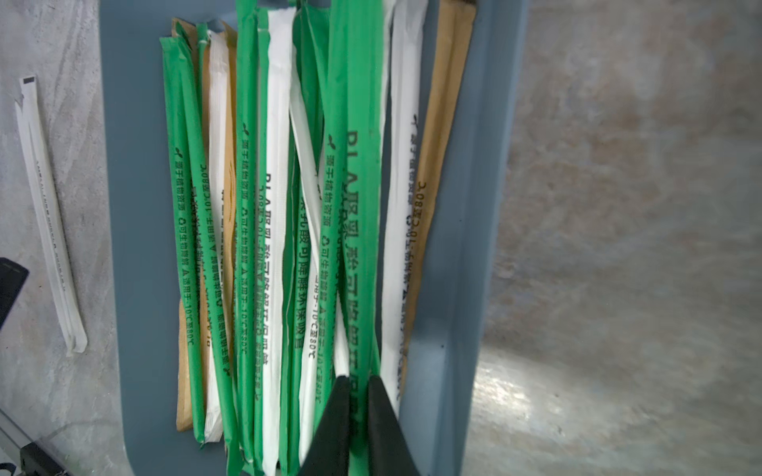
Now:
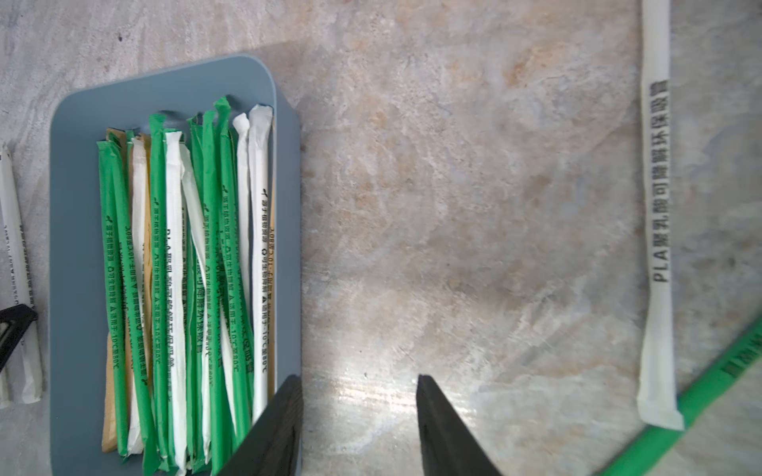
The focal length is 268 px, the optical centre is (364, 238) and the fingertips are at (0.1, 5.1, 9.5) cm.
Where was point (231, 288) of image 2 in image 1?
[354, 273]
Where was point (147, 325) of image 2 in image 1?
[228, 299]
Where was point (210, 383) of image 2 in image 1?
[316, 397]
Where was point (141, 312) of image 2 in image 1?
[220, 283]
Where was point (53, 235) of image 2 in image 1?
[111, 171]
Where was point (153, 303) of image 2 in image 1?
[238, 275]
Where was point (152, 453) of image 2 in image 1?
[236, 451]
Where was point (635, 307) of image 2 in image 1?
out of view
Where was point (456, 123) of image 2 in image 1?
out of view
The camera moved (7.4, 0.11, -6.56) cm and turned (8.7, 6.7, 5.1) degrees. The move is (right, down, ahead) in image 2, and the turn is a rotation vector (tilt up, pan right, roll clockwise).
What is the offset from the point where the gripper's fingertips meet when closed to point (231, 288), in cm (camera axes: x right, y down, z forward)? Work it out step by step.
Match in image 1: (354, 273)
Lens distortion: small
Without the rotation = (354, 273) rotated by (-8.7, -6.7, -5.1) degrees = (327, 318)
Shift in x = 327 - 231 = 96 px
Pixels from centre = 327 - 364 = -37 px
Depth = (focal length * move right - pixels from centre * move ahead) / shift = (268 * 7.4 - (-37) * (-6.56)) / 96 = (1983.2 - 242.72) / 96 = 1740.48 / 96 = 18.1 cm
Right of the camera ~ -9.0 cm
Down from the camera ~ 3.2 cm
Offset = (right, down, depth) - fingertips = (-9.0, 3.2, 18.1) - (0.1, 5.1, 9.5) = (-9.1, -1.9, 8.6) cm
Between the fingers? no
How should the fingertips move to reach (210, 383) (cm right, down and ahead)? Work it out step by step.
Match in image 1: (316, 397)
Lens distortion: small
Without the rotation = (316, 397) rotated by (-8.7, -6.7, -5.1) degrees = (294, 469)
Shift in y = 469 - 383 = 86 px
Pixels from centre = 469 - 238 = 231 px
Depth = (focal length * move down - pixels from centre * move ahead) / shift = (268 * 0.11 - 231 * (-6.56)) / 86 = (29.48 - (-1515.36)) / 86 = 1544.84 / 86 = 18.0 cm
Right of the camera ~ -10.4 cm
Down from the camera ~ 9.1 cm
Offset = (right, down, depth) - fingertips = (-10.4, 9.1, 18.0) - (0.1, 5.1, 9.5) = (-10.5, 4.0, 8.5) cm
Between the fingers? no
